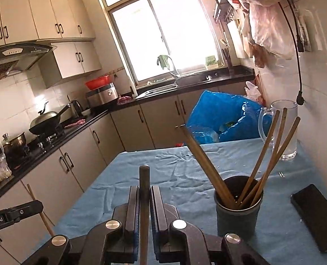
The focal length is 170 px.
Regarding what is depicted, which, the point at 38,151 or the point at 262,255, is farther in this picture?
the point at 38,151

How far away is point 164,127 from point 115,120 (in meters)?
0.541

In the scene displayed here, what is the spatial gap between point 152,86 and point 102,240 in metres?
2.125

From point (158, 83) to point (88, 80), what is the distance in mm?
1019

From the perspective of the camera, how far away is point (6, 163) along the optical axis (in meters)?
0.728

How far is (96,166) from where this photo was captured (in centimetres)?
144.0

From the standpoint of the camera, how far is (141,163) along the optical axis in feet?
2.032

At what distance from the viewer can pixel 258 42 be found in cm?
55.4

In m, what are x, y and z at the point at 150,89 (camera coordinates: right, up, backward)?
(-0.155, 0.535, -2.116)

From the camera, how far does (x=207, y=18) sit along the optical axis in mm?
1627

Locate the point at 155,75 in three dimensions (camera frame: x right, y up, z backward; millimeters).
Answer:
(-90, 740, -2156)

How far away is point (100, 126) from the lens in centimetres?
157.6

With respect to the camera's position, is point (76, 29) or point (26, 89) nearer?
point (26, 89)

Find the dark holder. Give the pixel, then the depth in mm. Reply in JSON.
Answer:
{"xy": [238, 221], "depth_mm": 220}

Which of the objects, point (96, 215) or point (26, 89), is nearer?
point (96, 215)

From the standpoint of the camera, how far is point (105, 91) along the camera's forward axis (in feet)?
5.459

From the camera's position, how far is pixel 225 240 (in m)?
0.065

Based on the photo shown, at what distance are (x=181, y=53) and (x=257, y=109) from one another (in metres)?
1.513
